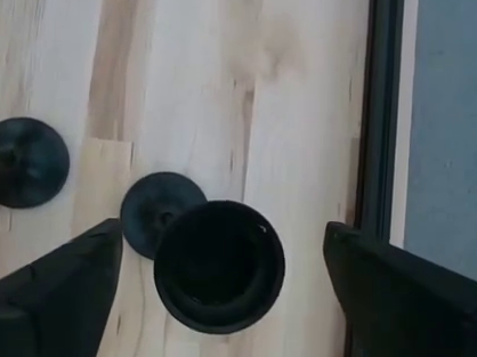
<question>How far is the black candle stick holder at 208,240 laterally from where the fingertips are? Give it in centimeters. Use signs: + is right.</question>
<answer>-0.6</answer>
